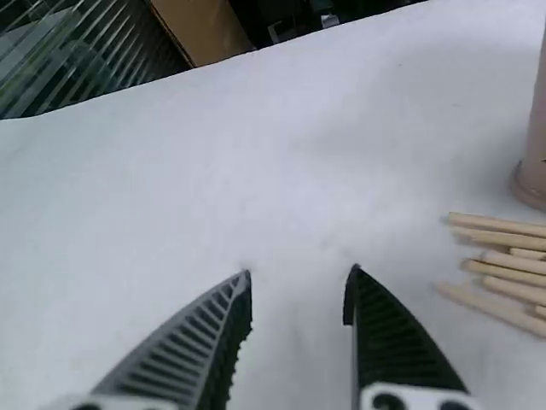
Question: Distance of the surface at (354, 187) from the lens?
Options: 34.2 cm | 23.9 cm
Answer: 23.9 cm

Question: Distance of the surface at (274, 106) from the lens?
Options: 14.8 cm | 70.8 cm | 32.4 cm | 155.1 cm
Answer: 32.4 cm

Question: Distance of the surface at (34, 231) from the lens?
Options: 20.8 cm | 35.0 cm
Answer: 35.0 cm

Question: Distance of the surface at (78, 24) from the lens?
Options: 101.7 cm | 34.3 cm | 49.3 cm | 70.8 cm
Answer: 70.8 cm

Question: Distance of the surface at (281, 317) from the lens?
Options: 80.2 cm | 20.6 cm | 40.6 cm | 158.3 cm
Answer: 20.6 cm

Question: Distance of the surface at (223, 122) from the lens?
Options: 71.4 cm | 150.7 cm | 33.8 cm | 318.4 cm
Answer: 33.8 cm

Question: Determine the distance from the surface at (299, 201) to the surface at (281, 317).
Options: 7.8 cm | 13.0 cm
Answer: 7.8 cm

